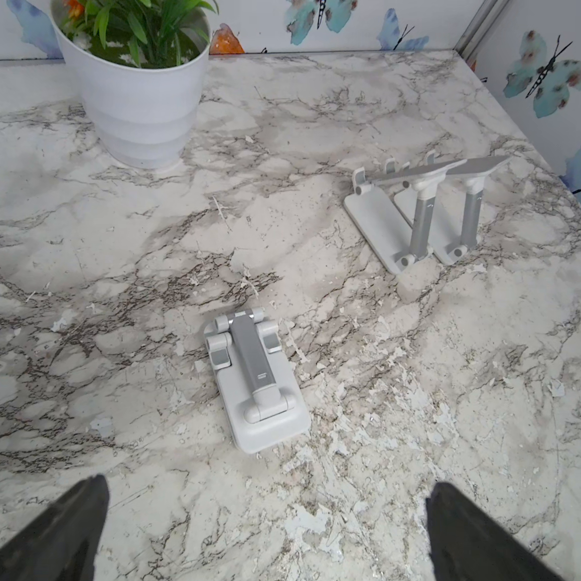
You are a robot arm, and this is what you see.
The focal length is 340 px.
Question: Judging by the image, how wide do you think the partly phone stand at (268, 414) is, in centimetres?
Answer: 6.6 centimetres

